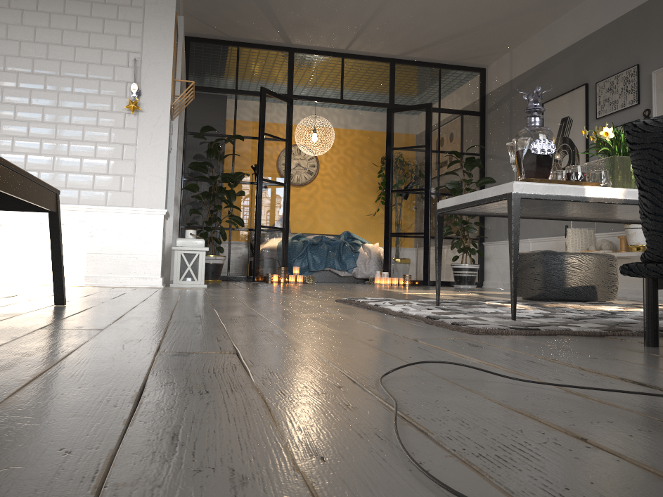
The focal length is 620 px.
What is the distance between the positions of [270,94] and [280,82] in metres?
0.47

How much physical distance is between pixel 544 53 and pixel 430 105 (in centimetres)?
148

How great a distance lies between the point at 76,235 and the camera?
4.62 meters

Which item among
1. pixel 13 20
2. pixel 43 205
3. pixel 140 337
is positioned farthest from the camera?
pixel 13 20

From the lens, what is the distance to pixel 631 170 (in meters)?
2.58

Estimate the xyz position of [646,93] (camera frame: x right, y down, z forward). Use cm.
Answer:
(276, -136, 537)

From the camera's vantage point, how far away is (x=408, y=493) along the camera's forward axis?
50 cm

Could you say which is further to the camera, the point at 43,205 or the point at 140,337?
the point at 43,205

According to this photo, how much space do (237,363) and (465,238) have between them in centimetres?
740

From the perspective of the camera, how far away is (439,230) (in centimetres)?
287

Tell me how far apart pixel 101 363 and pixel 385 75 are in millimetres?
7539

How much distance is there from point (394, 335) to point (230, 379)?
841 millimetres

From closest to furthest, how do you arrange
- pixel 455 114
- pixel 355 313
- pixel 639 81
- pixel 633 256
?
pixel 355 313, pixel 633 256, pixel 639 81, pixel 455 114

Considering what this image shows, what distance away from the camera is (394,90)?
8124mm

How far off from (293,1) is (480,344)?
5.74 m

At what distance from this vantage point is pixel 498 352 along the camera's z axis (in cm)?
140

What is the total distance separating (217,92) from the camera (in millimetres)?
7621

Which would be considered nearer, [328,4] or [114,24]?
[114,24]

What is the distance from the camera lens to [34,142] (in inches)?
179

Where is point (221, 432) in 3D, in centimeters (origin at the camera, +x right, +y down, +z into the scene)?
(-11, 19, 65)

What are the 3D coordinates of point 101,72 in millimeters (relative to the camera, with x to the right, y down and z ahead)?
(-1742, -1337, 4656)

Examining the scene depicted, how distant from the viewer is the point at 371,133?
1083 cm

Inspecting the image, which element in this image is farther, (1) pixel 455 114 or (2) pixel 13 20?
(1) pixel 455 114
